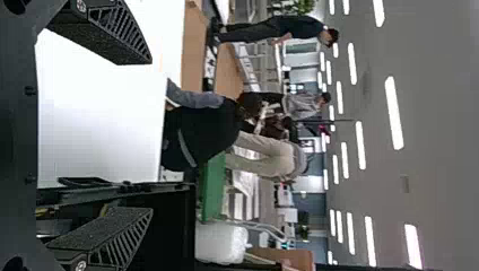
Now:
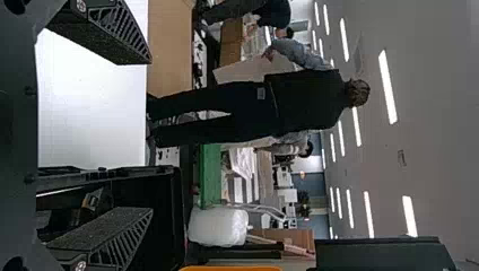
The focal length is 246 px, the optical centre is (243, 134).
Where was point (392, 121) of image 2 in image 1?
[398, 147]
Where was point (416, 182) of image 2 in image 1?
[420, 210]
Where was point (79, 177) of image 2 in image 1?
[109, 191]
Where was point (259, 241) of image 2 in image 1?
[257, 260]
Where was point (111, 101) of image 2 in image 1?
[133, 114]
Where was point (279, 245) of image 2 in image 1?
[278, 266]
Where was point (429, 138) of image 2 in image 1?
[435, 166]
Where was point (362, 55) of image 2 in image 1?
[369, 79]
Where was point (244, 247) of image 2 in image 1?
[242, 266]
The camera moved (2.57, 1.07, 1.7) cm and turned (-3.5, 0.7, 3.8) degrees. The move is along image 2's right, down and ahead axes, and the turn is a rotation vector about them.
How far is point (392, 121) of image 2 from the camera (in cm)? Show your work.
Same point in image 1: (398, 147)
Lens distortion: small
With the camera's turn undone = (398, 147) rotated by (3.5, -0.7, -3.8) degrees = (394, 122)
Shift in x = 394 - 392 = 2 px, too small to triangulate
Depth ≈ 392.1 cm
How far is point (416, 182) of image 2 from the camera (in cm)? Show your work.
Same point in image 1: (420, 210)
Lens distortion: small
With the camera's turn undone = (420, 210) rotated by (3.5, -0.7, -3.8) degrees = (417, 182)
Shift in x = 417 - 416 = 1 px, too small to triangulate
Depth ≈ 342.0 cm
